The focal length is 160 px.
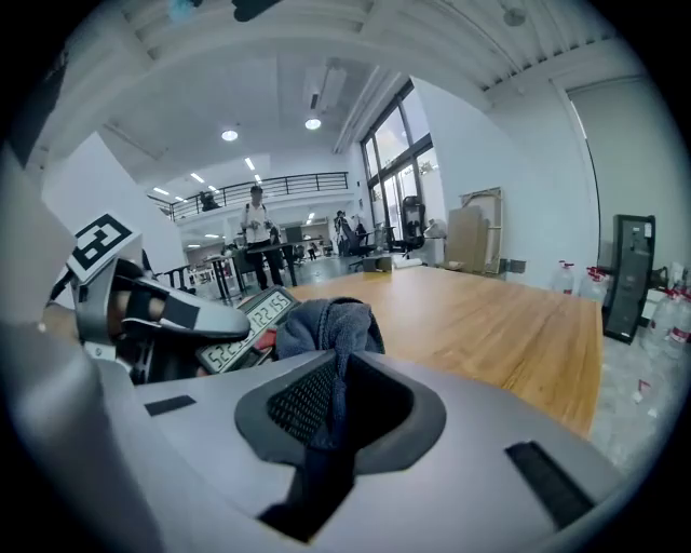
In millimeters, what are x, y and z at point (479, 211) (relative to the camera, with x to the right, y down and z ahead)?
(1999, -928, 1936)

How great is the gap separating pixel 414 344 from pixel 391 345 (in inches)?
1.75

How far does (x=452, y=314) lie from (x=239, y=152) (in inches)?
293.40

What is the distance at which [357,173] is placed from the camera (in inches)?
215.12

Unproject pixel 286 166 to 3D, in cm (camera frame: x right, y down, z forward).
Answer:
(-225.9, -411.5, 544.5)

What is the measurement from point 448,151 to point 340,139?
454.6cm

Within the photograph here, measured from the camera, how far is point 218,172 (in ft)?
15.59

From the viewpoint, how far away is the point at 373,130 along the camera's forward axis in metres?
4.41

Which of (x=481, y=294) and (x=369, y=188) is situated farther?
(x=369, y=188)

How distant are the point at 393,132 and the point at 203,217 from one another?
23.329 feet

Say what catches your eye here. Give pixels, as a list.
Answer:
- cloth (323, 321)
- hall (256, 229)

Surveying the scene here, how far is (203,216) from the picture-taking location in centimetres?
487.3

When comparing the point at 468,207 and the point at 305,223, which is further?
the point at 305,223

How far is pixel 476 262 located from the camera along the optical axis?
6.544 feet

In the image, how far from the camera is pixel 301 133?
4.79 metres

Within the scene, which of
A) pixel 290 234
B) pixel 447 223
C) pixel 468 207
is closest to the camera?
pixel 290 234

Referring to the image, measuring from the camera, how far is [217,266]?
2791 mm

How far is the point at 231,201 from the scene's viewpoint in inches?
209.51
